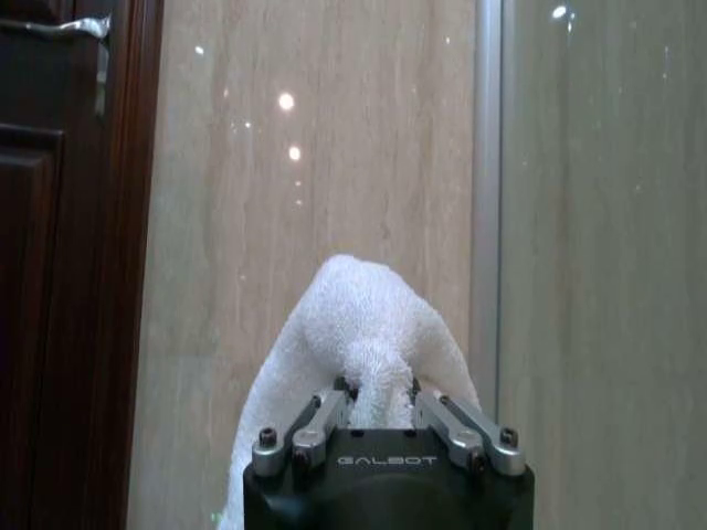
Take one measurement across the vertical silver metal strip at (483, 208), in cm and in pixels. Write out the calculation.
Real size ≈ 4.4 cm
Opposite edges: (472, 208), (499, 209)
Size in the image = √((499 − 472)² + (209 − 208)²) = 27 px
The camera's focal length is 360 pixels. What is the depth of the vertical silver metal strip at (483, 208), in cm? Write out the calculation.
Distance from the camera = focal length × real size / size in the image = 360 × 4.4 / 27 = 58.7 cm
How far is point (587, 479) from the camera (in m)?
0.616
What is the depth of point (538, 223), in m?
0.610
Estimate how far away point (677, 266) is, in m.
0.645
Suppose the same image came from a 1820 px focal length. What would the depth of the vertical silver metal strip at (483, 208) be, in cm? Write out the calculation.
Distance from the camera = focal length × real size / size in the image = 1820 × 4.4 / 27 = 296.6 cm
